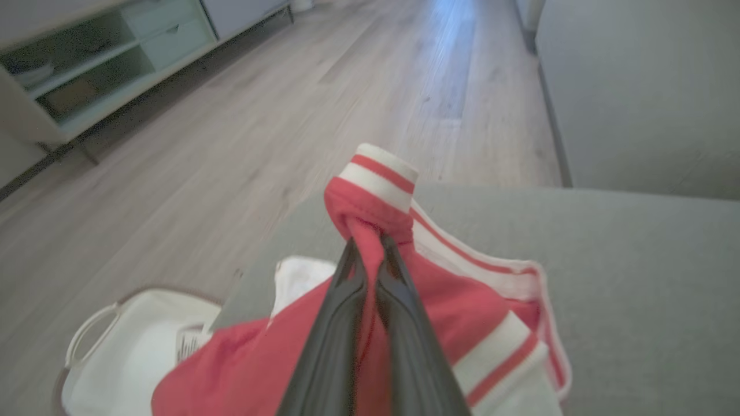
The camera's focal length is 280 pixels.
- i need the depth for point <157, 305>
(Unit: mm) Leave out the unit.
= 517
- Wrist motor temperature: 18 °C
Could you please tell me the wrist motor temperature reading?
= 18 °C
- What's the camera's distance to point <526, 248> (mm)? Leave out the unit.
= 216
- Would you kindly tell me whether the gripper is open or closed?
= Closed on something
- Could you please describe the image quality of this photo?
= The photo is rather soft and blurry, with a hazy look.
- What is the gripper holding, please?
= A red and white striped cloth item
